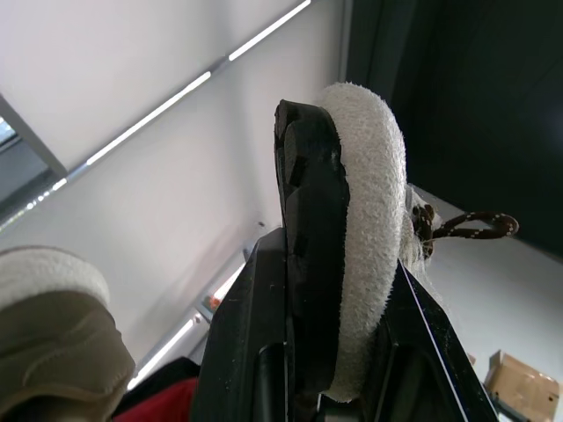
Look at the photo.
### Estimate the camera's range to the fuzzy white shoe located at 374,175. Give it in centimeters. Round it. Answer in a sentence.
The camera sees the fuzzy white shoe located at 374,175 at a depth of 7 cm.

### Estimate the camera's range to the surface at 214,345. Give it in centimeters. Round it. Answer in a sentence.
The camera sees the surface at 214,345 at a depth of 6 cm.

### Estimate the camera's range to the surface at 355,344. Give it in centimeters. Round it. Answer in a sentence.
The camera sees the surface at 355,344 at a depth of 6 cm.

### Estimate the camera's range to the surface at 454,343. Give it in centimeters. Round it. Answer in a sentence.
The camera sees the surface at 454,343 at a depth of 6 cm.

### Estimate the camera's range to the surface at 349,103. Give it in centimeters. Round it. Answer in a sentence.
The camera sees the surface at 349,103 at a depth of 8 cm.

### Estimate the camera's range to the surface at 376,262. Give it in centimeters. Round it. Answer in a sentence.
The camera sees the surface at 376,262 at a depth of 6 cm.

